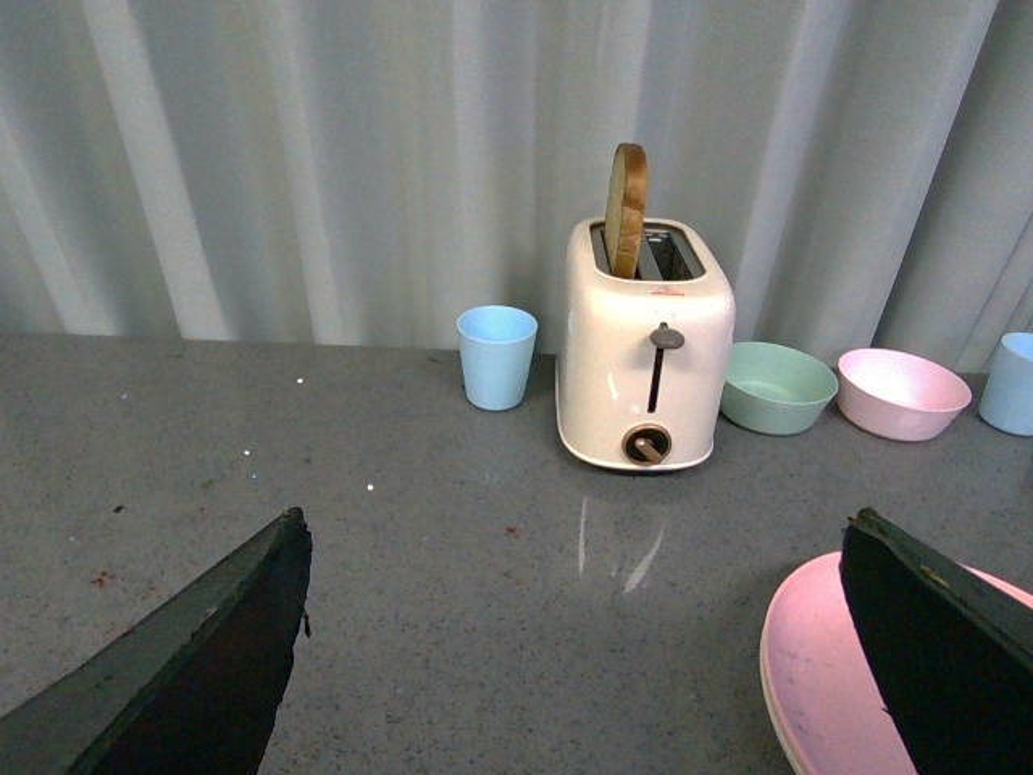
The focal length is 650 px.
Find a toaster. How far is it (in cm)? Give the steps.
Location: (648, 338)
Edges: (564, 337), (728, 352)
Size in pixels = sqrt((728 - 564)^2 + (352 - 337)^2) = 165 px
Physical size: about 13.0 cm
Distance = focal length * physical size / size in pixels = 650 * 13.0 / 165 = 51.2 cm
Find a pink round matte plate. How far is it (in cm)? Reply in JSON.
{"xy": [801, 646], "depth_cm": 39.9}
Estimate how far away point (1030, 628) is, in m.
0.07
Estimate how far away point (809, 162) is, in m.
0.65
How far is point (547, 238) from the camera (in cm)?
69.5
